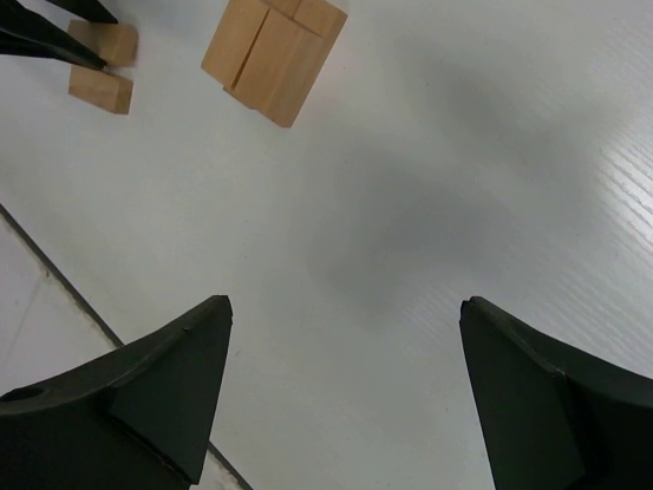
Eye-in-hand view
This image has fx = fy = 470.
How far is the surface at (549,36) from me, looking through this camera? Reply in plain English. From the viewpoint of this photo, the surface at (549,36) is 22.1 centimeters away.
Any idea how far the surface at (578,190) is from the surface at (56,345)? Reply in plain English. The 3D distance between the surface at (578,190) and the surface at (56,345) comes to 44.7 centimeters.
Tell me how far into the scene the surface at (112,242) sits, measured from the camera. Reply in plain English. By my estimate, the surface at (112,242) is 38.7 centimeters from the camera.
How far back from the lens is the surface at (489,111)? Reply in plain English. Seen from the camera, the surface at (489,111) lies at a depth of 24.0 centimeters.
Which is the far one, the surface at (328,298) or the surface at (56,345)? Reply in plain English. Of the two, the surface at (328,298) and the surface at (56,345), the farther is the surface at (56,345).
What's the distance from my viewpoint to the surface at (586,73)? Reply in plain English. The range from the camera to the surface at (586,73) is 21.7 centimeters.
